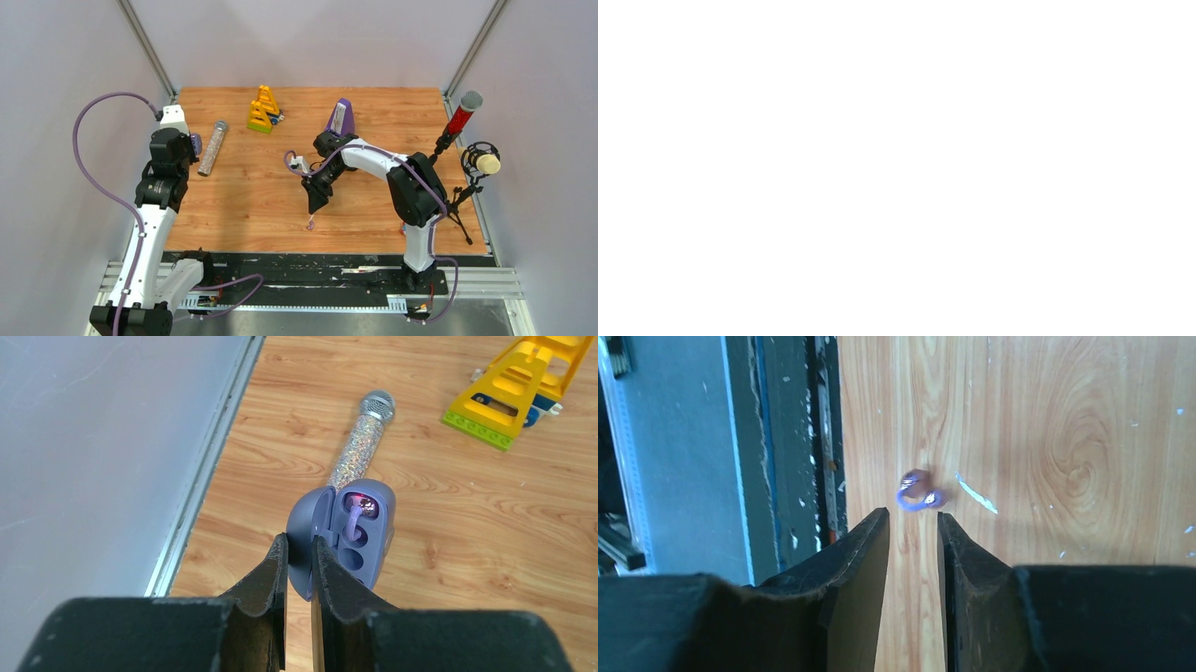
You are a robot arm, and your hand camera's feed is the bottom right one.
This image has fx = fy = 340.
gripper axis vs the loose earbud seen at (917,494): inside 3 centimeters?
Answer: no
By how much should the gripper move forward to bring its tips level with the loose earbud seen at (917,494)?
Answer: That'd be 5.0 centimeters.
